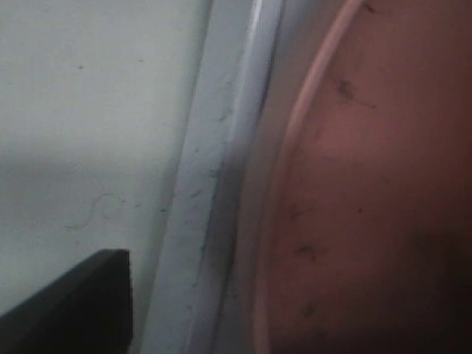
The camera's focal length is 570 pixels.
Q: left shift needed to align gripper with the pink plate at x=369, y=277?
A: nope
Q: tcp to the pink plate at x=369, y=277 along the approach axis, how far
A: roughly 3.9 cm
